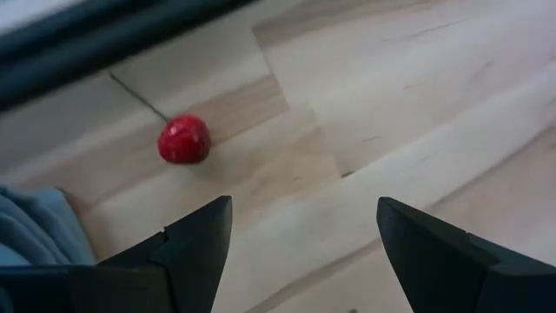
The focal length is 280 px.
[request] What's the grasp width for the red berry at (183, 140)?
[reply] 2.1 centimeters.
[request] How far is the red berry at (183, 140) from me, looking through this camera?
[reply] 11.7 centimeters.
